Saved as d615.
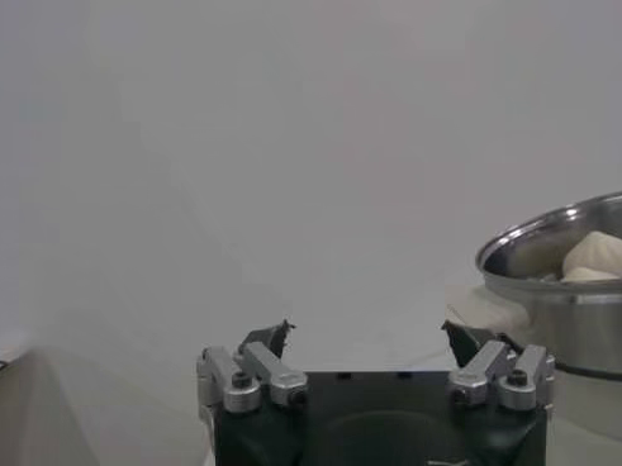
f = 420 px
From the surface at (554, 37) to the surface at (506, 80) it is one hundred seven millimetres.
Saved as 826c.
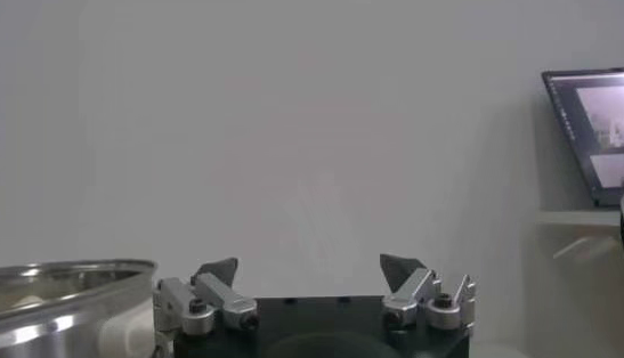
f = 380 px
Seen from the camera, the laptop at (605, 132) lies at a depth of six hundred fifty-five millimetres.
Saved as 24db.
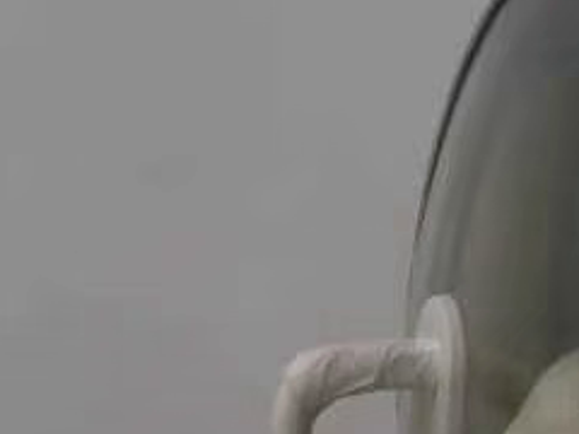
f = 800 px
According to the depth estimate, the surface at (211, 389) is five hundred thirty millimetres from the camera.
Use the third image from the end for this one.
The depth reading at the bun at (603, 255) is three hundred ninety-six millimetres.
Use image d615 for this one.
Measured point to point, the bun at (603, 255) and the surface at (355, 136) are three hundred ninety-nine millimetres apart.
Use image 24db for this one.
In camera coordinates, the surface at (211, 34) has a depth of five hundred fifty-three millimetres.
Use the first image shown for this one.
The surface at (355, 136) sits six hundred seventy-four millimetres from the camera.
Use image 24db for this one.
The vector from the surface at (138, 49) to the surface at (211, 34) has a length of fifty millimetres.
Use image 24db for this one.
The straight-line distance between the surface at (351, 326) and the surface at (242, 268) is eighty-six millimetres.
